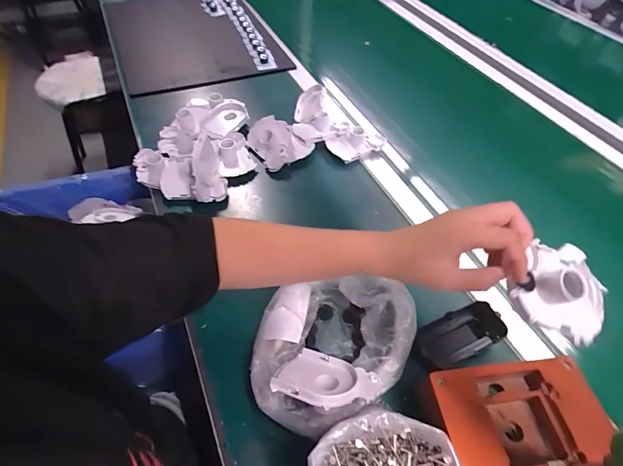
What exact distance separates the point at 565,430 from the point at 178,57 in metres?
1.306

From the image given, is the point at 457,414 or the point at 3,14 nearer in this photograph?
the point at 457,414

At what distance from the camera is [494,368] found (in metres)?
0.347

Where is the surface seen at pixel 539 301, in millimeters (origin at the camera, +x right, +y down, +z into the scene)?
(189, 57, 296)

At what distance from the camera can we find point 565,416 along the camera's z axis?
1.068 ft

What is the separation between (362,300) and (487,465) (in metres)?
0.187

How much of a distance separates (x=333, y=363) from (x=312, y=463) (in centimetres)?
11.9

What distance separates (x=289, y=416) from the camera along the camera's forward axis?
1.158 ft

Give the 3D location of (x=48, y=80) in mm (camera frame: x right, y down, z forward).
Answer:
(-851, -493, 1152)

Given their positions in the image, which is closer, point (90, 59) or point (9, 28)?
point (90, 59)

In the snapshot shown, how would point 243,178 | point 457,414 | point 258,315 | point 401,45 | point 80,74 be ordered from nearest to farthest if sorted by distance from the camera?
1. point 457,414
2. point 258,315
3. point 243,178
4. point 401,45
5. point 80,74

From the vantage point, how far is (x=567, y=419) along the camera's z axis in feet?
1.063

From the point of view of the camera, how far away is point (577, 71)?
42.80 inches

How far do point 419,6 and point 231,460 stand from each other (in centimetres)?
123.1

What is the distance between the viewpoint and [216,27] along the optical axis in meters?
0.962

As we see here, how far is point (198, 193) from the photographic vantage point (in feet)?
1.715

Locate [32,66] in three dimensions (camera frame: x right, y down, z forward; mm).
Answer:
(-1359, -810, 1734)

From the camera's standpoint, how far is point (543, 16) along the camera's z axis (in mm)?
1121

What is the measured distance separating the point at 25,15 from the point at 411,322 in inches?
92.76

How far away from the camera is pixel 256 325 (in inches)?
17.05

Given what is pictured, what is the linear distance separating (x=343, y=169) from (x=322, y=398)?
1.313 feet

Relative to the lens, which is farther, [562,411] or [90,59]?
[90,59]

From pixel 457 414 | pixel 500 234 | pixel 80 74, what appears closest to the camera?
pixel 500 234
